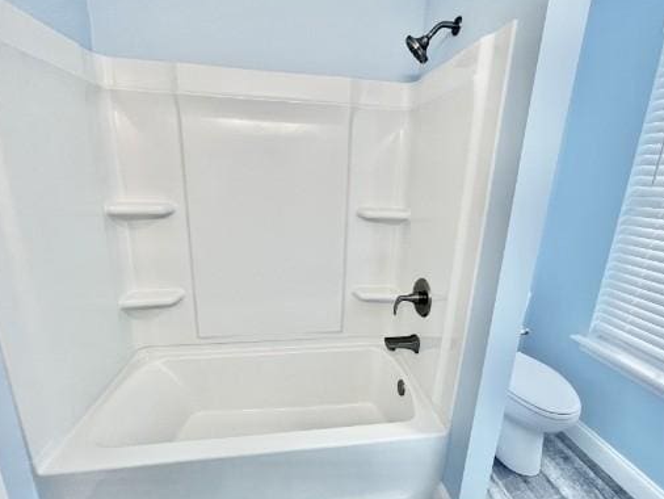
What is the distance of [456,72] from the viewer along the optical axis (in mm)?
1096

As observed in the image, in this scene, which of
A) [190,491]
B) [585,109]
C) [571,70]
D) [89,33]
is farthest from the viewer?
[585,109]

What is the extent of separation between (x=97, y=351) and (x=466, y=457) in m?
1.44

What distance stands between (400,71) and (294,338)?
1.48 m

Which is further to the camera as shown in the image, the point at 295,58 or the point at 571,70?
the point at 295,58

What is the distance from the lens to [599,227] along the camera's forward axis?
155cm

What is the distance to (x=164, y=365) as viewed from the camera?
1538 millimetres

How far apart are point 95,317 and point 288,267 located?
815 millimetres

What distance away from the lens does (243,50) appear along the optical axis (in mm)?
1468

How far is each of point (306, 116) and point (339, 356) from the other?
4.01ft

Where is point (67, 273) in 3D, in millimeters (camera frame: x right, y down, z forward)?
(-900, 87, 1105)

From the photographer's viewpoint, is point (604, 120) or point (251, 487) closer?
point (251, 487)

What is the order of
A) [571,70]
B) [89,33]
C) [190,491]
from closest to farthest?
[571,70]
[190,491]
[89,33]

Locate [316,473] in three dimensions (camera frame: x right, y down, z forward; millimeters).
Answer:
(-51, 787, 1077)

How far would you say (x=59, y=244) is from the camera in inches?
42.4

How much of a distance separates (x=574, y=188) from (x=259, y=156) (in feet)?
5.51

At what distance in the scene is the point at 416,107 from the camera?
4.93 feet

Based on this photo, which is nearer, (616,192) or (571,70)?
(571,70)

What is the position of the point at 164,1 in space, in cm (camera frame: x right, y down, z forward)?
(-70, -104, 139)

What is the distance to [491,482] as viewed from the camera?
1.36 metres

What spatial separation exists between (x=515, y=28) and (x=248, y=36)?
3.69 ft

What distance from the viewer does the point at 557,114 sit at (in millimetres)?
814

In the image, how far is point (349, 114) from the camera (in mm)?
1527
